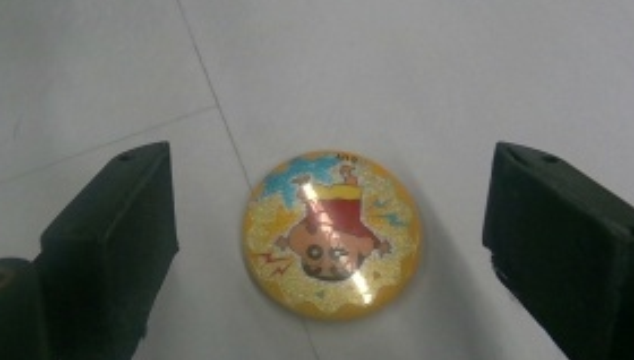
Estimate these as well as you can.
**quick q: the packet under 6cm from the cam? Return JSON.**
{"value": null}

**Does the camera see the spot at (50, 229) from a shorter distance than the badge? Return JSON.**
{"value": true}

